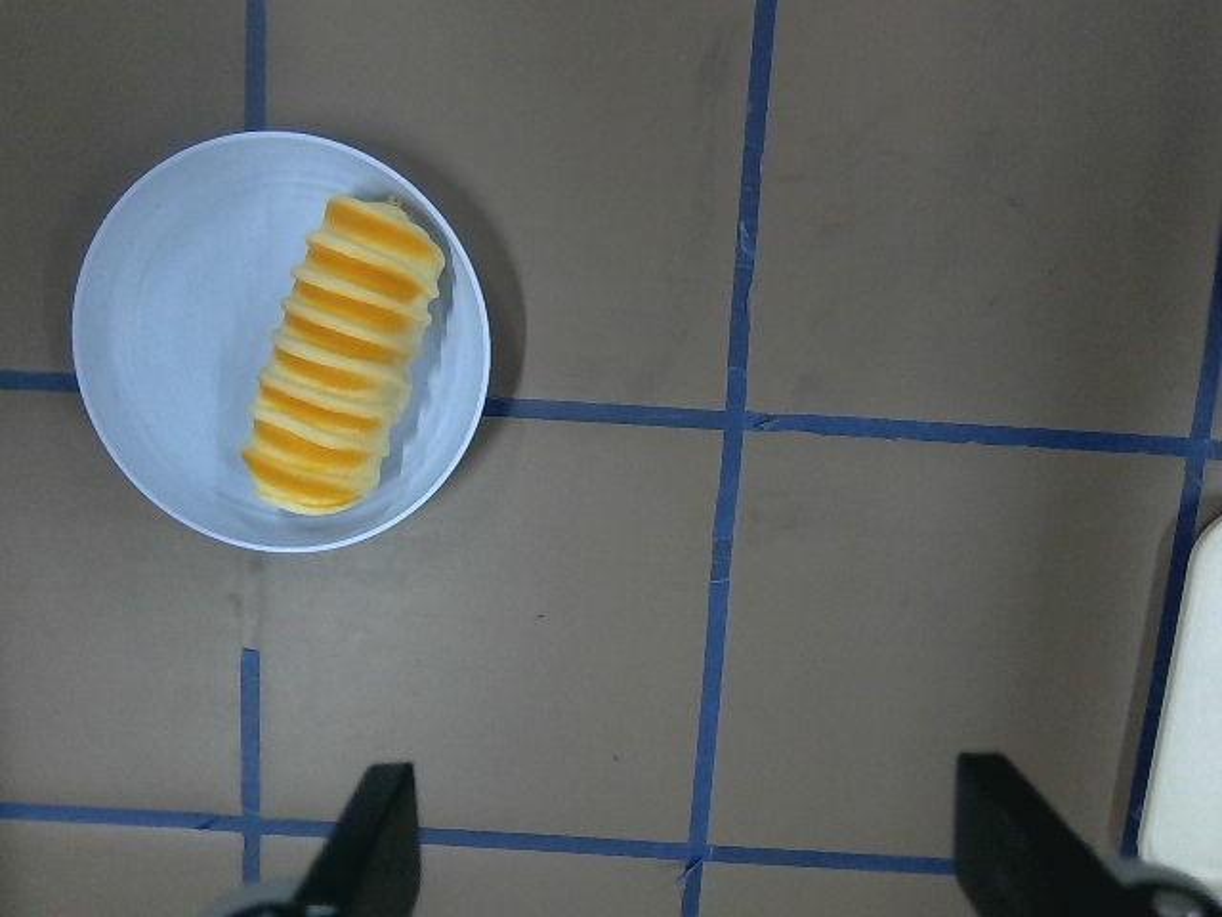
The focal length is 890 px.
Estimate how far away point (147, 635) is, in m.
0.475
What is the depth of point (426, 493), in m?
0.436
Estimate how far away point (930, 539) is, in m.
0.461
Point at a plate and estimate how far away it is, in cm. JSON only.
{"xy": [184, 281], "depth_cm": 44.3}
